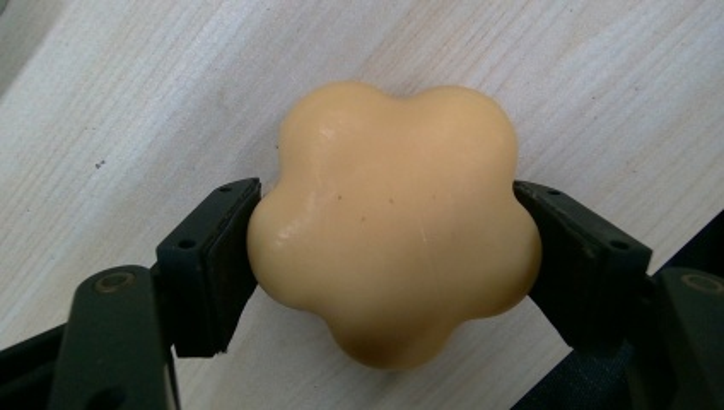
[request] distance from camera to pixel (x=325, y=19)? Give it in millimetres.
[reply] 101 mm
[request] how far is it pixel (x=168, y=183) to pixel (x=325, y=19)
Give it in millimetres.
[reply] 65 mm
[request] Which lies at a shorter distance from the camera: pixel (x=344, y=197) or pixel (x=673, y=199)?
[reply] pixel (x=344, y=197)
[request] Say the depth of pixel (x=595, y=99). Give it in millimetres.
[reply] 104 mm
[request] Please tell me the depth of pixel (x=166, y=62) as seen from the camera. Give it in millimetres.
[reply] 103 mm
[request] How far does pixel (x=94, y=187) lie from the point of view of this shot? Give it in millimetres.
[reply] 109 mm
